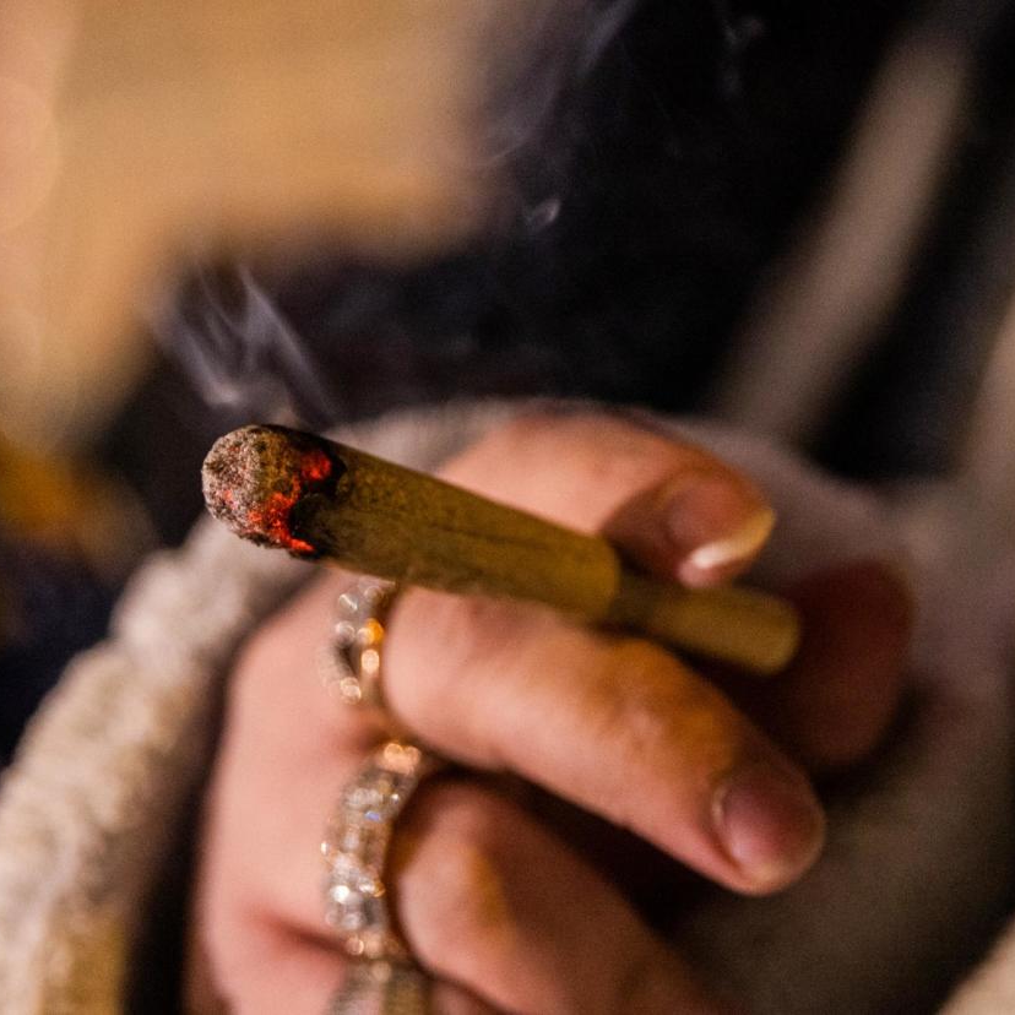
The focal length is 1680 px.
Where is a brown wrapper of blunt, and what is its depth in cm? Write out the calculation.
Pixel: (470, 546)
Opposite edges: (205, 463), (794, 645)
Size in the image = sqrt((794 - 205)**2 + (645 - 463)**2) = 616 px
Actual size ~ 6.1 cm
Depth = focal length * actual size / size in the image = 1680 * 6.1 / 616 = 16.6 cm
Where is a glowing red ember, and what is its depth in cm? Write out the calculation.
Pixel: (262, 484)
Opposite edges: (245, 428), (289, 552)
Size in the image = sqrt((289 - 245)**2 + (552 - 428)**2) = 132 px
Actual size ~ 1.2 cm
Depth = focal length * actual size / size in the image = 1680 * 1.2 / 132 = 15.3 cm
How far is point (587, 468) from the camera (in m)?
0.218
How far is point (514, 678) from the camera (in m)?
0.212
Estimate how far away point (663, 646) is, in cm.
21.0
